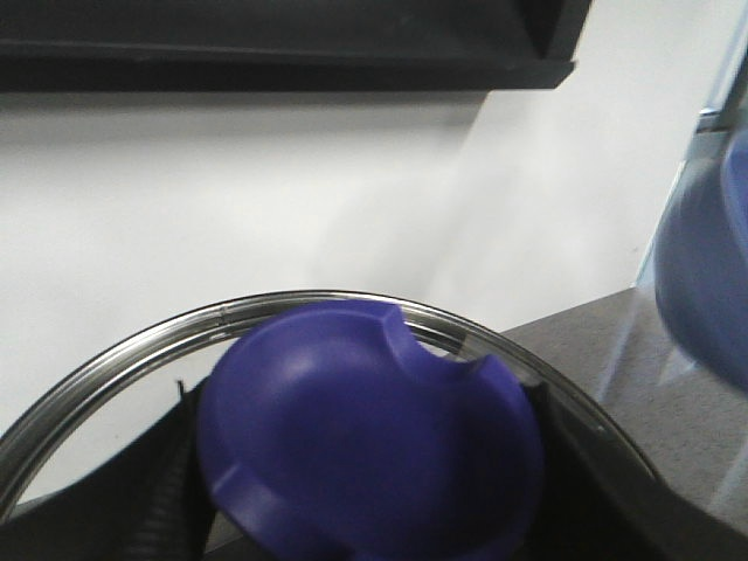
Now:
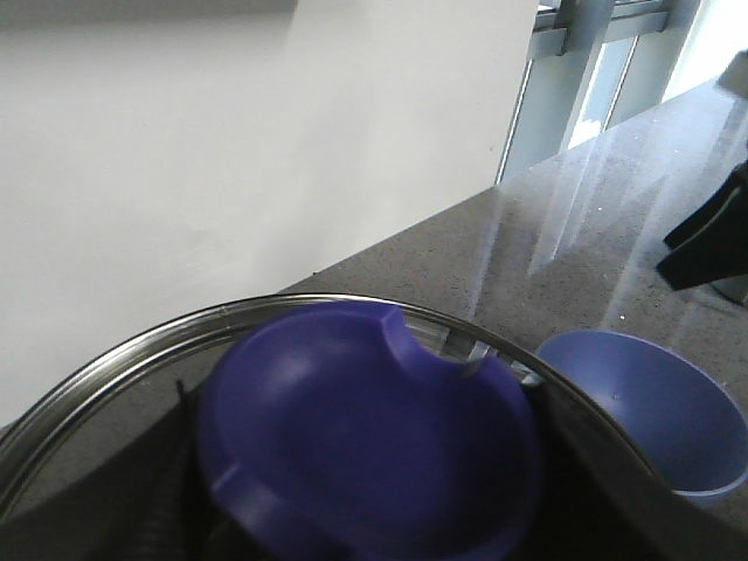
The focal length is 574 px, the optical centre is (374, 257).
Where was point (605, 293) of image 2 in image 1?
[746, 415]
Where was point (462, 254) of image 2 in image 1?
[594, 351]
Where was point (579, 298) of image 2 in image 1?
[716, 415]
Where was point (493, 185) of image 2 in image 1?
[632, 286]
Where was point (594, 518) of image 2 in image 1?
on the gripper
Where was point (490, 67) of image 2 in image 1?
[640, 176]
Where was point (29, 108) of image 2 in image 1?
[266, 197]
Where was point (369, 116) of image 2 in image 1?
[519, 215]
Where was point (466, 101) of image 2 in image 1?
[613, 206]
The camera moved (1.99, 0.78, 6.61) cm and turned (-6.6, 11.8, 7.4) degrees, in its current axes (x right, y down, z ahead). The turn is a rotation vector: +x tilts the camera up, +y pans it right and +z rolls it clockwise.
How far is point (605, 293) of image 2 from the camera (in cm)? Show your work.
In image 1: (746, 415)
Lens distortion: small
With the camera's turn undone = (746, 415) rotated by (6.6, -11.8, -7.4) degrees = (602, 298)
Disparity in y = 298 − 293 = 5 px, too small to triangulate
Depth ≈ 63.1 cm
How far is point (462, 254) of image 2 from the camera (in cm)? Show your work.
In image 1: (594, 351)
Lens distortion: small
With the camera's turn undone = (594, 351) rotated by (6.6, -11.8, -7.4) degrees = (471, 261)
Disparity in x = 471 − 462 = 9 px, too small to triangulate
Depth ≈ 65.9 cm
